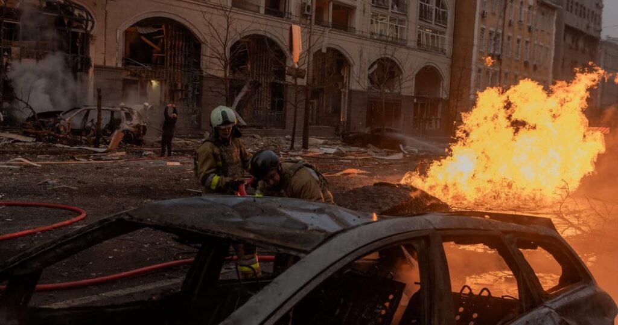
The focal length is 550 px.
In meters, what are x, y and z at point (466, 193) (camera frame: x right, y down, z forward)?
(3.67, 0.72, 12.75)

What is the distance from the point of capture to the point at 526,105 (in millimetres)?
14469

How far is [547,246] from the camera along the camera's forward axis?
332 centimetres

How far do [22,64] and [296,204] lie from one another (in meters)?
24.0

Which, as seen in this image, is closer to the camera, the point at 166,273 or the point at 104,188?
the point at 166,273

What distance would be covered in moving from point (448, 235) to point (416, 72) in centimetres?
4295

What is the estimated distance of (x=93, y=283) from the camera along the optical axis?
5.53m

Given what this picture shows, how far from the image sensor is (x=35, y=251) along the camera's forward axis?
2674mm

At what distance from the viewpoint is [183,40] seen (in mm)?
29938

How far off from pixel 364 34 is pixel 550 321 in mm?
37942

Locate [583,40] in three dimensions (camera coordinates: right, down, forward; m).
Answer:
(36.97, -16.44, 73.81)

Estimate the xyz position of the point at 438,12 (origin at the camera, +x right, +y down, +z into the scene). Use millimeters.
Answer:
(11182, -12954, 47406)

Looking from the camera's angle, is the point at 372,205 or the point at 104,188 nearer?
the point at 372,205

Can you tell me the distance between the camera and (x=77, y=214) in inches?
358

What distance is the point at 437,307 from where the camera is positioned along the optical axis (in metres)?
2.46

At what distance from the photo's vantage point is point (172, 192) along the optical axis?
12.1m

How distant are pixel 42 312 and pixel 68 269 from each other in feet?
11.9

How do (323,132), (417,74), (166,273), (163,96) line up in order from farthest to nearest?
1. (417,74)
2. (323,132)
3. (163,96)
4. (166,273)

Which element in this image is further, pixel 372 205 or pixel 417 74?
pixel 417 74

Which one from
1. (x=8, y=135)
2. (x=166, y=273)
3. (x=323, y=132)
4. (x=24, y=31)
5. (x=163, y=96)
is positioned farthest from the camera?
(x=323, y=132)

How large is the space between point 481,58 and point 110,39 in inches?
1404

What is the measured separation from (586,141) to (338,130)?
2476 cm

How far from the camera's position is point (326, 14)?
36.8 m
